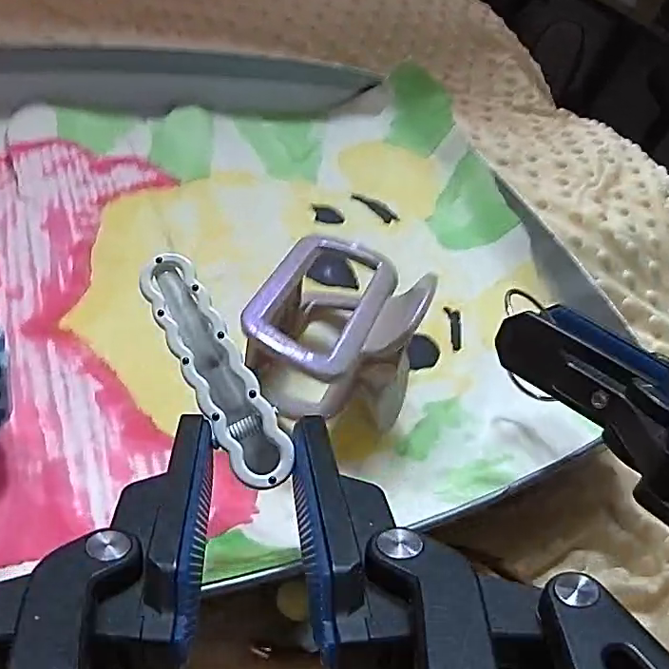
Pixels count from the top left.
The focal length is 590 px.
What is the distance between the camera and the white hair clip? Reply in plain English. 126 mm from the camera.
Hey, how wide's the white hair clip? Reply in plain English. 13 mm
